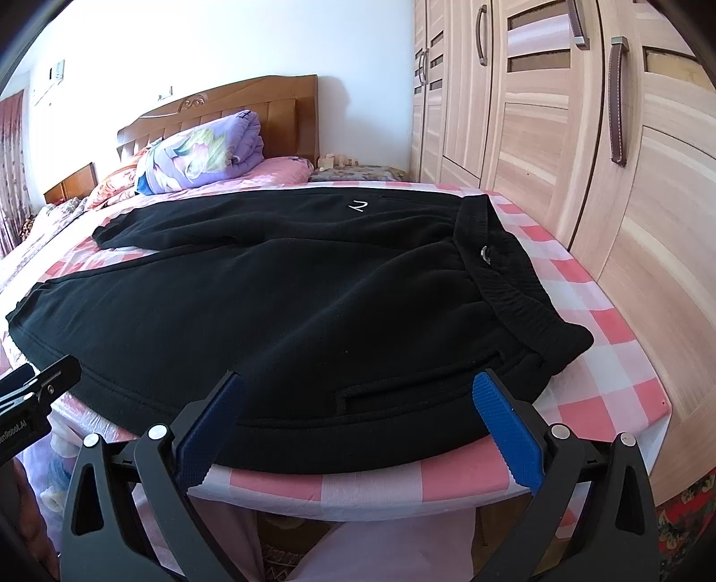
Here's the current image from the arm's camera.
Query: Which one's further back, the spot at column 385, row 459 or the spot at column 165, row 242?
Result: The spot at column 165, row 242 is deeper.
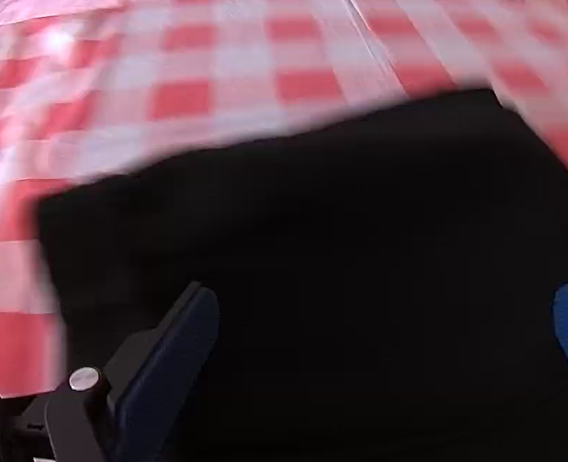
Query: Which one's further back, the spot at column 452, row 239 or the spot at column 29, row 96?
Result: The spot at column 29, row 96 is deeper.
